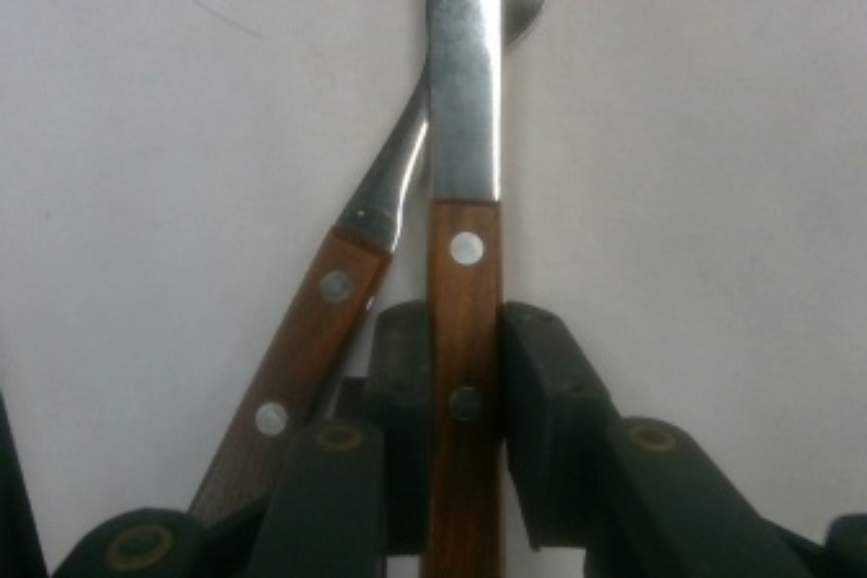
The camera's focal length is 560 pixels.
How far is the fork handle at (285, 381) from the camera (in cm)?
9.2
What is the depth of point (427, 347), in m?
0.081
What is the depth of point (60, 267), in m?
0.115
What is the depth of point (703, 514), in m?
0.055
